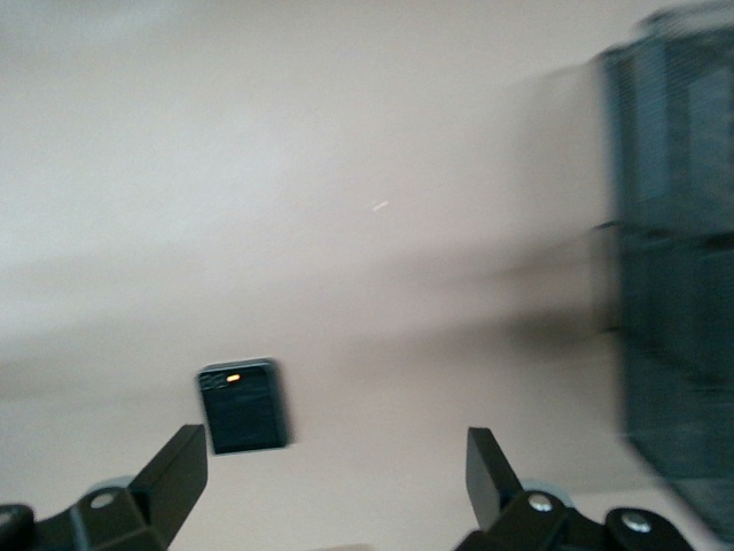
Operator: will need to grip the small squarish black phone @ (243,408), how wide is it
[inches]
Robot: Somewhere near 3.0 inches.
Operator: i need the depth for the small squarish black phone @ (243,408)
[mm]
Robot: Its depth is about 407 millimeters.
